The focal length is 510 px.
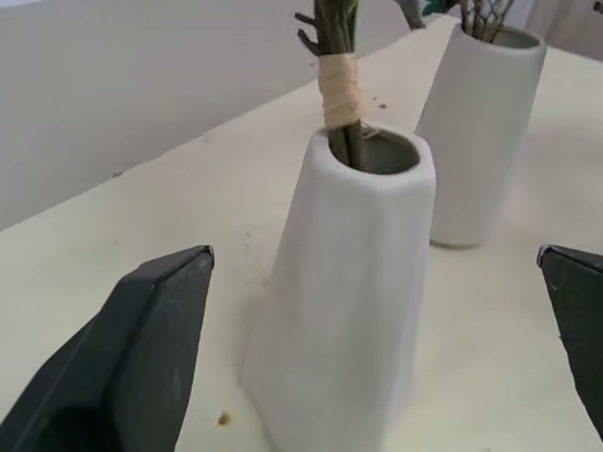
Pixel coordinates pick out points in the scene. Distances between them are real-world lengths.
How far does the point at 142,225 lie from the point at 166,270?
262mm

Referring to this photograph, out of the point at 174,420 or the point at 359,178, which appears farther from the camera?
the point at 359,178

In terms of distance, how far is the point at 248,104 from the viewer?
0.483 m

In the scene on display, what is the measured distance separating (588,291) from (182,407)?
7.3cm

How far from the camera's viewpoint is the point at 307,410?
216 millimetres

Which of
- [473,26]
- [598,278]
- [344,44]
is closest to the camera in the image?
[598,278]

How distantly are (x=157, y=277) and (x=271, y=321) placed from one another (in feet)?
0.431

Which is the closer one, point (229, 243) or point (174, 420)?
point (174, 420)

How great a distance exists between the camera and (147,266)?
3.47 inches

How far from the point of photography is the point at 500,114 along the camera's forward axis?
28.8 centimetres

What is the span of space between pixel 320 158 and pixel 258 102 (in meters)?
0.341

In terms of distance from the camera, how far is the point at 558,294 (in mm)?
96

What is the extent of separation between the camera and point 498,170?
1.017ft

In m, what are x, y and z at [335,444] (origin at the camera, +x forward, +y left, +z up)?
(0.221, -0.015, -0.098)

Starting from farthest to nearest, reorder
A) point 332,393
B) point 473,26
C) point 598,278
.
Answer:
point 473,26 > point 332,393 > point 598,278

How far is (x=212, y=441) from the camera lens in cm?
22.1

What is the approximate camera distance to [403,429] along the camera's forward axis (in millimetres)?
230

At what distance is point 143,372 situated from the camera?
0.069m

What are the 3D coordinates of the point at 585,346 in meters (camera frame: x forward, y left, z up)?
(0.085, -0.050, -0.021)

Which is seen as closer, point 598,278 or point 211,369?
point 598,278

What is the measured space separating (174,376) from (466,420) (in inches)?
7.76

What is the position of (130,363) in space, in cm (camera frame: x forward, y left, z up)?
(6.5, 2.2, -1.8)
